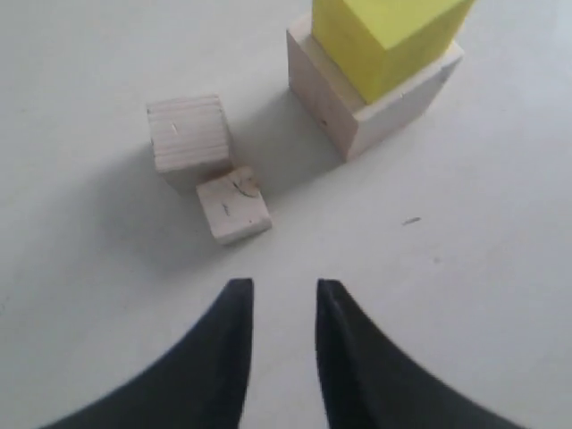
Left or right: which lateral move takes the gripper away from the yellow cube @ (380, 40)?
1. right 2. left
2
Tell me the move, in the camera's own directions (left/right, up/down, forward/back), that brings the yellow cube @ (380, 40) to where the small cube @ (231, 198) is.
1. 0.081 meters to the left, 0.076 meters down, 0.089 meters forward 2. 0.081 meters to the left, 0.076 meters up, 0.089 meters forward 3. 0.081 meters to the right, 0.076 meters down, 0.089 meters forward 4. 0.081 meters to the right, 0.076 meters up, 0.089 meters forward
1
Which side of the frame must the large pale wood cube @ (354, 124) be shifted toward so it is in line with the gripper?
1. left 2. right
1
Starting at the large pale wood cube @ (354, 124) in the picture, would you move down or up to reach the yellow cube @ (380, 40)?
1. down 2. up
2
